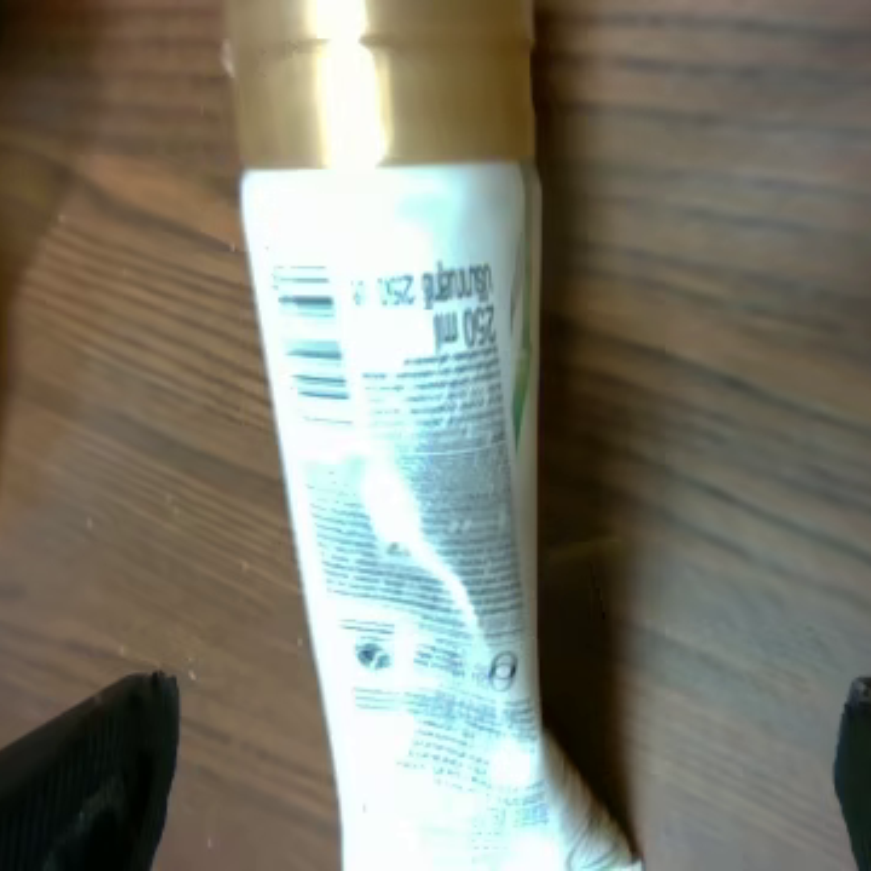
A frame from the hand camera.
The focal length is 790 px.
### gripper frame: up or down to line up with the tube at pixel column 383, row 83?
up

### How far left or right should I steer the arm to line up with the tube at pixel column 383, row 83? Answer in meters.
left 0.017 m

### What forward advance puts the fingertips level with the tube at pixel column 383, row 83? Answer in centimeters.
4.8 cm

